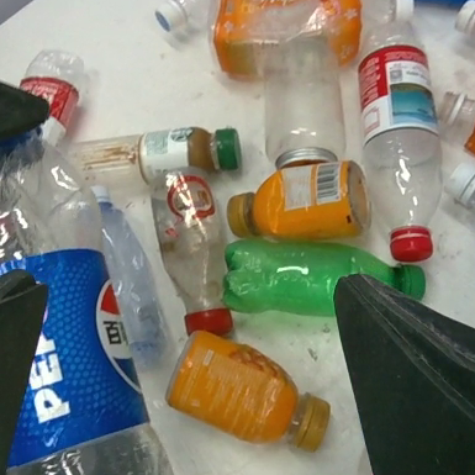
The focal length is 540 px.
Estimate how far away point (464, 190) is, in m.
0.42
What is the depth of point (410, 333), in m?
0.10
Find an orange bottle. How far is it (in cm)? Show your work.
Location: (233, 389)
Endpoints: (179, 362), (326, 429)
Apparent size = sqrt((326 - 179)^2 + (429 - 362)^2) = 162 px
True size: about 11.7 cm
Depth = focal length * true size / apparent size = 540 * 11.7 / 162 = 39.0 cm
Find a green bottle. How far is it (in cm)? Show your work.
Location: (284, 276)
Endpoints: (322, 314), (326, 243)
Apparent size = sqrt((326 - 322)^2 + (314 - 243)^2) = 71 px
True size: about 5.6 cm
Depth = focal length * true size / apparent size = 540 * 5.6 / 71 = 42.6 cm
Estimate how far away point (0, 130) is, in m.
0.24
